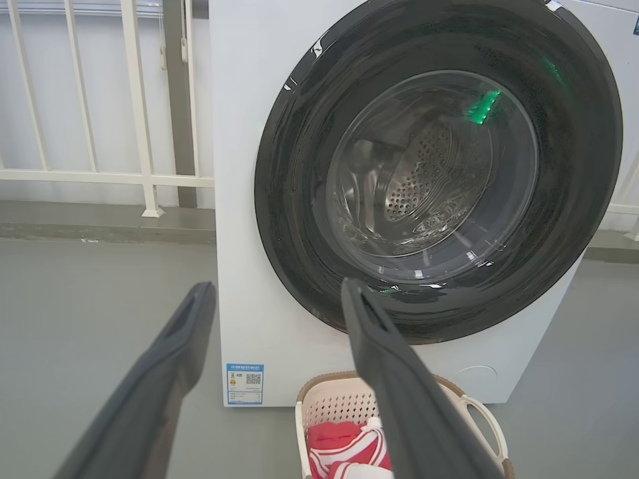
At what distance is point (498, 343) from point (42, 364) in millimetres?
895

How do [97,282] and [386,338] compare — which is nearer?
[386,338]

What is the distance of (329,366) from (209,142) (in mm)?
805

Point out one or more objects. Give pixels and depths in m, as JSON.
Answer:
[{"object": "white railing", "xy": [28, 174], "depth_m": 1.010}, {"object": "cream basket", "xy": [328, 402], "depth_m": 0.559}, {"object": "white washing machine", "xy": [243, 199], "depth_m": 0.421}]

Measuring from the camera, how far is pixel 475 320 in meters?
0.52

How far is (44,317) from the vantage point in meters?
0.76

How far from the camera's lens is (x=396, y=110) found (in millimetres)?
420

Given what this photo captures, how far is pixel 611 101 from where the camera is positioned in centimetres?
38.9

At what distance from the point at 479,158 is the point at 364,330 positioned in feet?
1.54

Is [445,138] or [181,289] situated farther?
[181,289]

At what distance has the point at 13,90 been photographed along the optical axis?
92.0 cm

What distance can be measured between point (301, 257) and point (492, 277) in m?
0.28

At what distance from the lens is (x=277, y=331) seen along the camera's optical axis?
1.718 ft

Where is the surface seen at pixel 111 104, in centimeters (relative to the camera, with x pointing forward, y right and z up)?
(98.2, -66.5, 43.5)

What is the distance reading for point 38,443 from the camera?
0.50 metres

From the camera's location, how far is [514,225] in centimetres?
48.9

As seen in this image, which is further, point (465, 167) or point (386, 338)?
point (465, 167)

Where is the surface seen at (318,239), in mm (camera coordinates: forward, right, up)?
(455, -2, 0)
